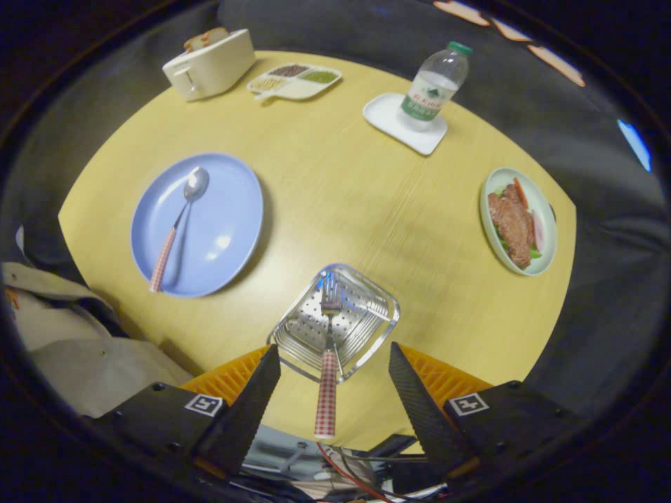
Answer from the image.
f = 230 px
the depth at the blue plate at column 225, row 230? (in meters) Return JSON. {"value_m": 0.271}
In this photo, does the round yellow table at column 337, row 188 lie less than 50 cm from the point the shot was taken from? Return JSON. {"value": true}
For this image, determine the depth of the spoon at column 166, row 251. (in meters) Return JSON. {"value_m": 0.233}
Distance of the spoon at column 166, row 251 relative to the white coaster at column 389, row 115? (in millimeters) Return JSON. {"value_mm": 413}
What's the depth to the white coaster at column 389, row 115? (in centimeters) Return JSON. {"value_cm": 31.8}
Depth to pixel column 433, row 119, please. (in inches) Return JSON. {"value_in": 12.5}
